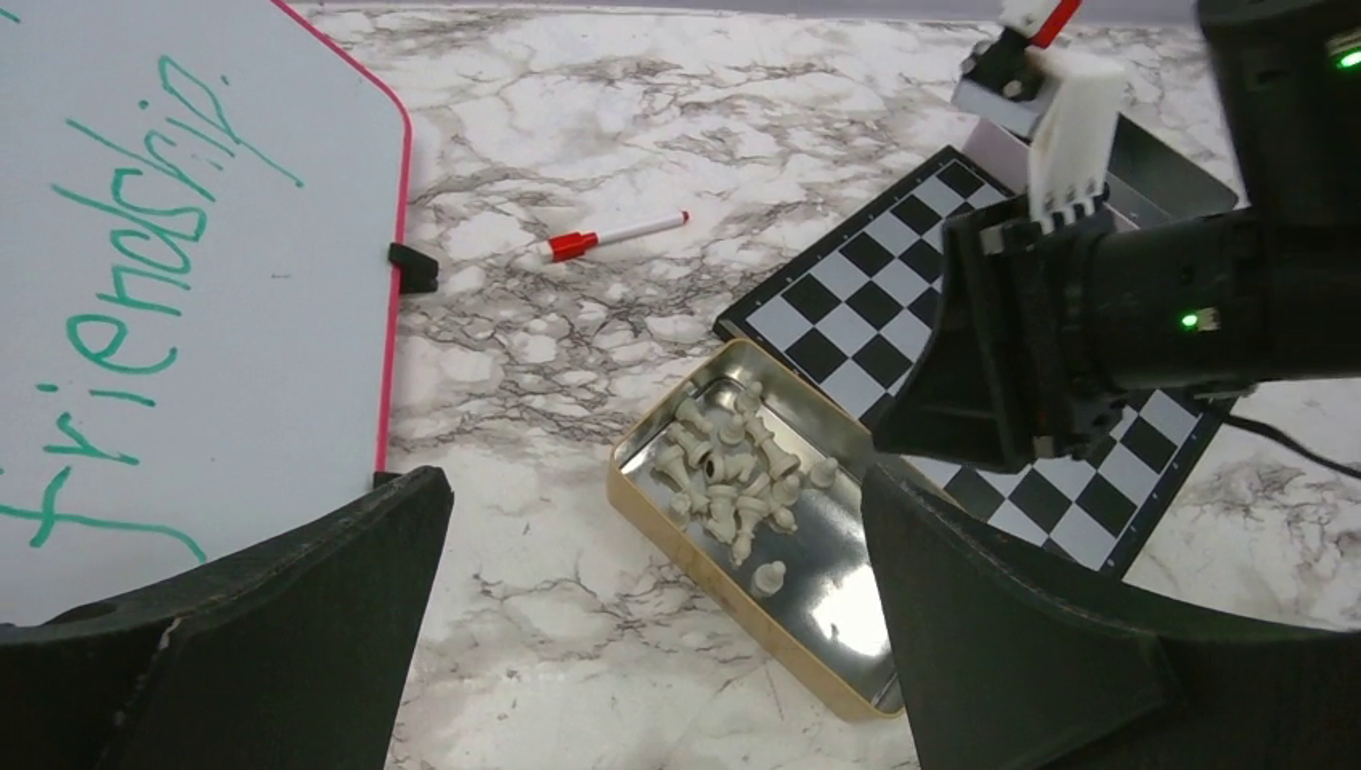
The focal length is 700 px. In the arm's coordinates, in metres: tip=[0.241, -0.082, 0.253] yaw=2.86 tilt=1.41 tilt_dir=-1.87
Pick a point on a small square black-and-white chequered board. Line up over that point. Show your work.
Small square black-and-white chequered board: pixel (838, 313)
Spot straight below the gripper: (604, 668)
Error right in the image ≈ 0.143 m
Error up in the image ≈ 0.224 m
Image right, in the arm's axes = (cos(yaw), sin(yaw)) = (cos(2.86), sin(2.86)) = (-0.961, 0.278)
Image up, in the arm's axes = (-sin(yaw), cos(yaw)) = (-0.278, -0.961)
Move = error right × image right + error up × image up = 0.143 × (-0.961, 0.278) + 0.224 × (-0.278, -0.961) = (-0.200, -0.176) m
New position = tip + move = (0.241, -0.082) + (-0.200, -0.176) = (0.041, -0.258) m
Length of the move = √((-0.200)² + (-0.176)²) = 0.266 m
Lined up already (within 0.02 m)? 0.266 ≥ 0.02, so no
